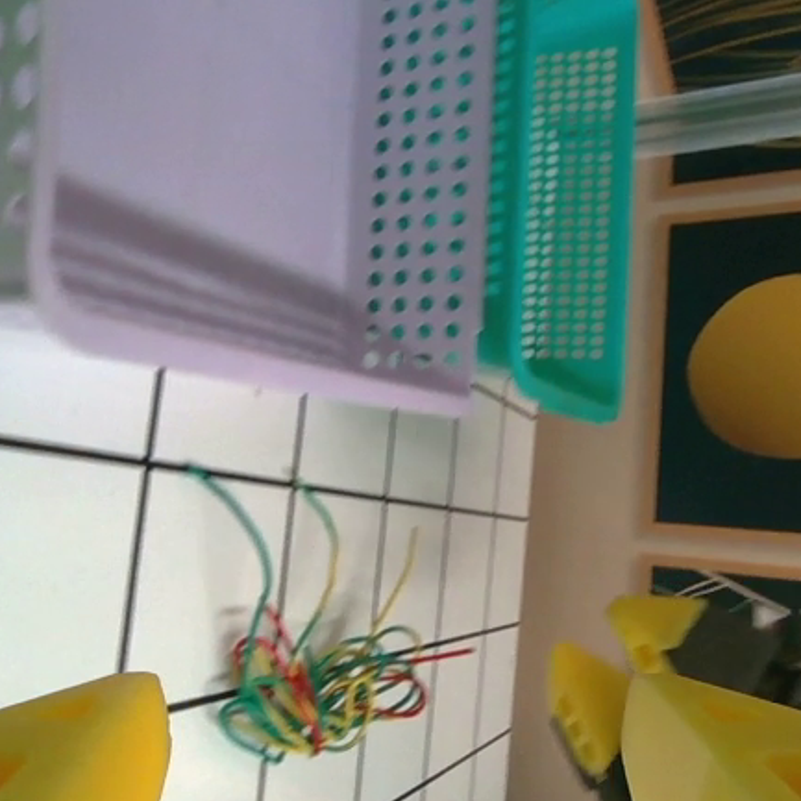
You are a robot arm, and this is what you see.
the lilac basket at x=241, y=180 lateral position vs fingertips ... Left 6.7 cm
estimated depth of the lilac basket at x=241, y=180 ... 32.7 cm
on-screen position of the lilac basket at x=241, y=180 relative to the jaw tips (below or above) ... Above
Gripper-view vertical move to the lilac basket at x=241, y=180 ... Up
